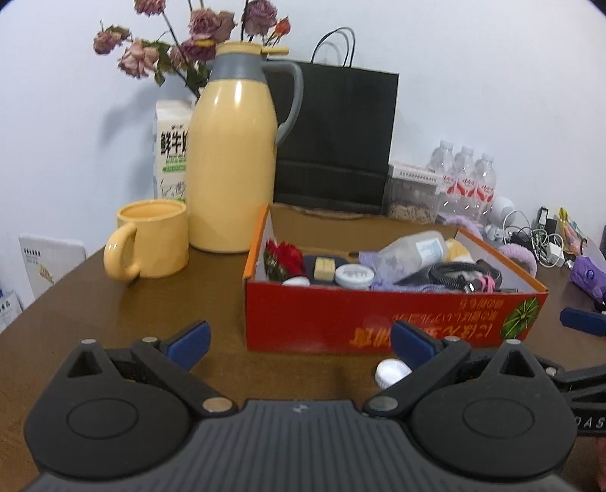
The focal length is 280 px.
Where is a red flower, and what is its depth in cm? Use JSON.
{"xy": [282, 257], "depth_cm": 28.3}
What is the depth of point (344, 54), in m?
0.51
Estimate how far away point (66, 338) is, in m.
0.19
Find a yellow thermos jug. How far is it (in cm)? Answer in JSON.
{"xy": [231, 159], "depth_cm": 35.4}
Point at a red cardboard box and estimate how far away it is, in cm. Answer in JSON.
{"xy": [341, 318], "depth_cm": 21.3}
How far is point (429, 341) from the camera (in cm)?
10.2
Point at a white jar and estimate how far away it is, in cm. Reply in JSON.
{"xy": [354, 275], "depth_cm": 28.5}
